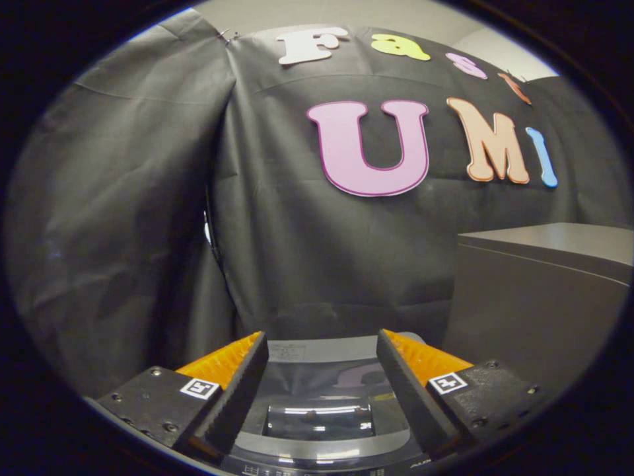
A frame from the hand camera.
> Which lies at the greater depth: the spot at (282, 352) or the spot at (234, 229)?
the spot at (234, 229)
> The spot at (228, 168) is how far from the spot at (282, 352)?
approximately 42.5 cm
> So how far away from us is the spot at (499, 224) in this picture?
approximately 42.3 cm
> Give the depth of the spot at (267, 104) relative to the camera.
approximately 43.2 cm
> the camera and the spot at (228, 168) less than 26 cm apart? (yes/no)
no
> Where along the depth axis is the spot at (495, 192), counting from the camera?
approximately 41.3 cm
> What's the camera's distance to the spot at (396, 289)?
approximately 45.8 cm
